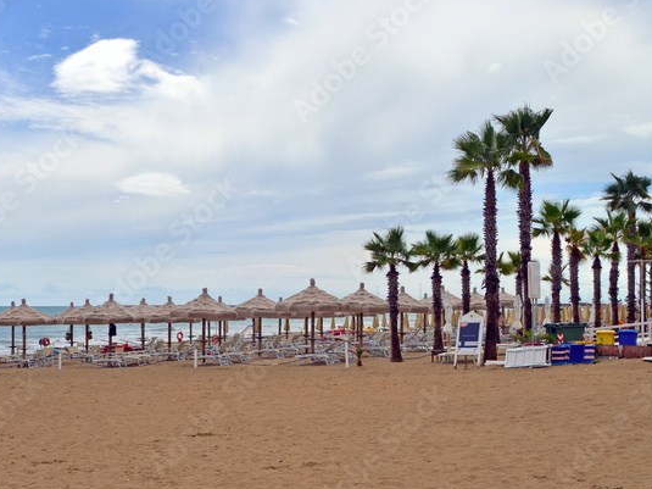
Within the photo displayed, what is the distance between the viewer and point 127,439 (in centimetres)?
941

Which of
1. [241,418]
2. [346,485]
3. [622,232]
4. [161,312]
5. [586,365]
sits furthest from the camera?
[622,232]

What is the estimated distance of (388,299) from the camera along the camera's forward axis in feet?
78.7

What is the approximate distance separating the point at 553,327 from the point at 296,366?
755cm

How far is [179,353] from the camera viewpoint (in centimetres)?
2658

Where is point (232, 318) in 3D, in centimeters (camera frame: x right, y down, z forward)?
(-347, 275, 2667)

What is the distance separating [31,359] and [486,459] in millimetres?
21073

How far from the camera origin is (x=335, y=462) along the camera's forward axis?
779 centimetres

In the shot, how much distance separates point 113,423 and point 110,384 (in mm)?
6831

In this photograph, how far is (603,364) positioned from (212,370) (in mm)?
10599

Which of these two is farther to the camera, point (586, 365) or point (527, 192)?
point (527, 192)

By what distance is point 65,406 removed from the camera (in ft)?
42.5

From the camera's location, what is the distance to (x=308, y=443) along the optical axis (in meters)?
8.91

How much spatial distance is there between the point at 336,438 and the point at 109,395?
720 cm

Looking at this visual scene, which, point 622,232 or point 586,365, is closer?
point 586,365

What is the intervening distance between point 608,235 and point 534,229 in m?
6.35

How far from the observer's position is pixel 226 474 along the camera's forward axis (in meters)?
7.31

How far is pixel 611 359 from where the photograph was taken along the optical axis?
19261 mm

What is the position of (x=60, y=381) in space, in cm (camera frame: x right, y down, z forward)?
(-687, 354, 1847)

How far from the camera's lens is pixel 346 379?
17119 mm

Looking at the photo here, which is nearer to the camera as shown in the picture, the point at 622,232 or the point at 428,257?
the point at 428,257

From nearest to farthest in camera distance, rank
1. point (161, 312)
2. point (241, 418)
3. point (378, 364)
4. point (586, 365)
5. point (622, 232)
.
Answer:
point (241, 418) → point (586, 365) → point (378, 364) → point (161, 312) → point (622, 232)

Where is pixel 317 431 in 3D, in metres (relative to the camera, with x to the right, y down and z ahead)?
(-0.12, 2.50, 9.79)
